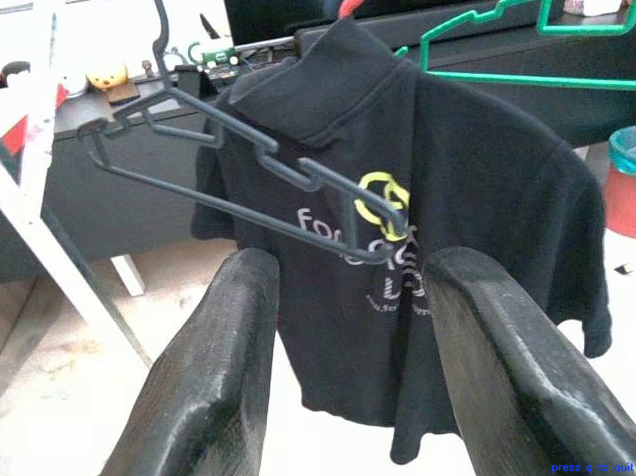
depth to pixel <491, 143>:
11.4 inches
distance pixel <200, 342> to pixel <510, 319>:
1.9 inches
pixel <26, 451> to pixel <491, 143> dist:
42.4 inches
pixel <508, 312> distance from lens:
2.6 inches
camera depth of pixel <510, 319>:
2.6 inches
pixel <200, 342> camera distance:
2.5 inches
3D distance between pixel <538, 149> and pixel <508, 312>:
9.8 inches
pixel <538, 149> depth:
10.9 inches
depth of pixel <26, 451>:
34.7 inches
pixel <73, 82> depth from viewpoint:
41.3 inches
